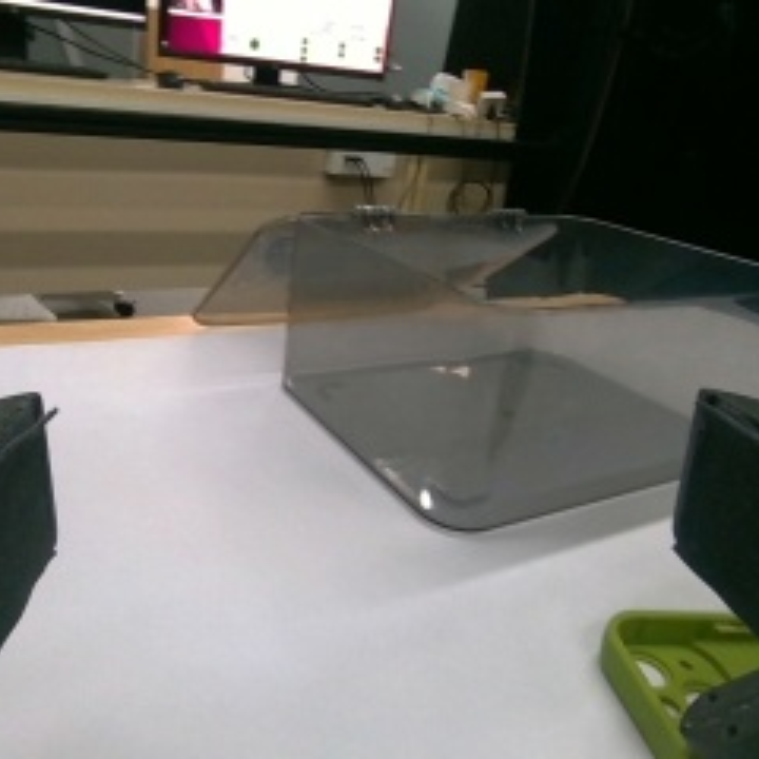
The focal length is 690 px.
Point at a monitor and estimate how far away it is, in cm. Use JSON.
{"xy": [305, 36], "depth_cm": 177.2}
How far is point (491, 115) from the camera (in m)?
1.767
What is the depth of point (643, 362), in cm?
28.2
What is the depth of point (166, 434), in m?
0.332
